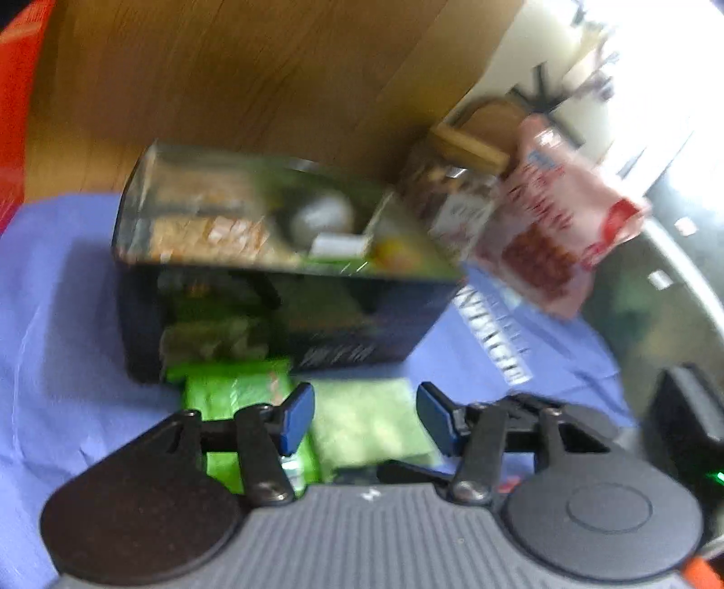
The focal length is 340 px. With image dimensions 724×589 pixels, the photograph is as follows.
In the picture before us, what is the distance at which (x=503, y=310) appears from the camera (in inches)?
14.56

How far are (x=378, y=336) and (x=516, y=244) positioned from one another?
29.8cm

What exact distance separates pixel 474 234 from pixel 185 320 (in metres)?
0.295

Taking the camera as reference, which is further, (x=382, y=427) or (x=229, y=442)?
(x=382, y=427)

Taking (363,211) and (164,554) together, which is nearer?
(164,554)

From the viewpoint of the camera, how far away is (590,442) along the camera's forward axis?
2.79 inches

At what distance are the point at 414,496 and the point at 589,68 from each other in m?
0.495

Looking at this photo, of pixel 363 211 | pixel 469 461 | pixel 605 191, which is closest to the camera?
pixel 469 461

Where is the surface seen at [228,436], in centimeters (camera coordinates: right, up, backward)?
(-4.0, -3.5, -8.4)

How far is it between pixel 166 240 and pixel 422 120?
0.908 ft

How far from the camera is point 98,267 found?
16.4 cm

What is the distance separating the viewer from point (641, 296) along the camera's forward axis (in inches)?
18.55

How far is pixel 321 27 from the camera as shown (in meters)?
0.201

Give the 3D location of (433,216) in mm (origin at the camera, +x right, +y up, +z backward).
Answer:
(60, 91, -310)

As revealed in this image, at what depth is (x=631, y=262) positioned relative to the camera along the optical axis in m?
0.484

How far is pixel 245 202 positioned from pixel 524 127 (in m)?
0.355

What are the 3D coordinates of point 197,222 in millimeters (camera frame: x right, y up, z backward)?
(-114, 58, -195)

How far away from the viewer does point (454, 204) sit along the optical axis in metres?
0.302

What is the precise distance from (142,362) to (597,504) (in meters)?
0.170

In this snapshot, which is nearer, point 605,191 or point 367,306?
point 367,306

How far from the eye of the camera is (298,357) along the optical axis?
0.585ft

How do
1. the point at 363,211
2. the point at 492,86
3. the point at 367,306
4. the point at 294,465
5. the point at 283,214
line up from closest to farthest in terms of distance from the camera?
the point at 294,465, the point at 367,306, the point at 283,214, the point at 363,211, the point at 492,86

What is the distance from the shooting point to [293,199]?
0.783 ft
